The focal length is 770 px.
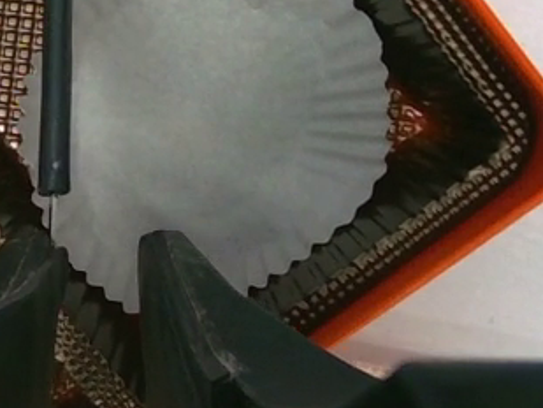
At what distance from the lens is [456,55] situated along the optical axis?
16.2cm

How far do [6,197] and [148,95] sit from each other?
0.045 metres

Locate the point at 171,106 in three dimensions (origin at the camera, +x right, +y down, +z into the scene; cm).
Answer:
(-2.6, -2.5, 19.3)

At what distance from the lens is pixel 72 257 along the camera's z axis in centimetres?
17.7

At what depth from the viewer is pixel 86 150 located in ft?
0.615

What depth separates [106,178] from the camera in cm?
19.0

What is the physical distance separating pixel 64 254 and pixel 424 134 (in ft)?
0.301

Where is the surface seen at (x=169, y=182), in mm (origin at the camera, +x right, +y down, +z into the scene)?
(-27, -6, 196)

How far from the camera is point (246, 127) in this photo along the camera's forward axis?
0.644 ft

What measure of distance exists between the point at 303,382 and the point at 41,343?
0.053 meters

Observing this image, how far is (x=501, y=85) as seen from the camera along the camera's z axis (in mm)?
162

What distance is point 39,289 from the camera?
0.369 ft

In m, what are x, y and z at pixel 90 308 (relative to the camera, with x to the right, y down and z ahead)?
(-0.041, 0.024, 0.172)

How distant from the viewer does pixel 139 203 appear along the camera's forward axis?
0.194 meters

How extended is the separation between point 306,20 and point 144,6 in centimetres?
3.9

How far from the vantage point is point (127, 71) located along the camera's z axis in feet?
0.614

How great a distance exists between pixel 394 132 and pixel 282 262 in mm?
44

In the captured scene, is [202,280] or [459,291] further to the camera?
[459,291]
